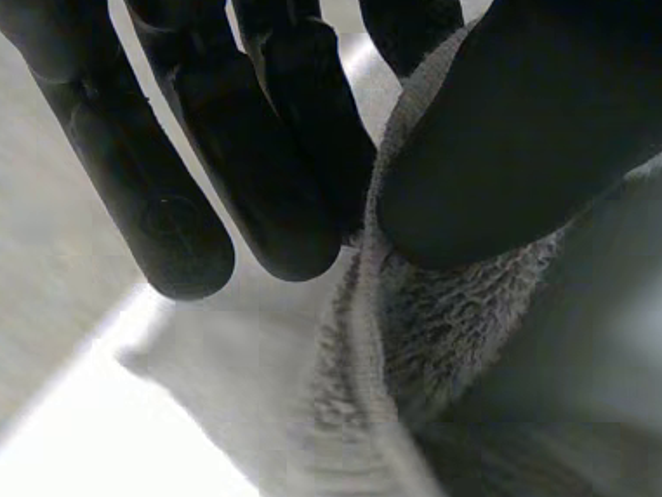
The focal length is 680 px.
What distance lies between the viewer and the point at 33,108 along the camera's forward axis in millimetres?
588

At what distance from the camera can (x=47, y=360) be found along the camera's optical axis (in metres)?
0.61

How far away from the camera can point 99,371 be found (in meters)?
0.55

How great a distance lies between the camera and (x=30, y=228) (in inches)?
23.56

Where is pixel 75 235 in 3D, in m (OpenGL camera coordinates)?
(-0.223, 0.010, -0.611)

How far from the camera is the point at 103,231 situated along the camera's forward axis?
619 millimetres

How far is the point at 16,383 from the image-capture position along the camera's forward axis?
609 mm

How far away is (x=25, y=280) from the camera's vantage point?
0.60m

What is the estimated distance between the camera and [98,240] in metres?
0.62

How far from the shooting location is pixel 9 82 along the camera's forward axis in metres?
0.58
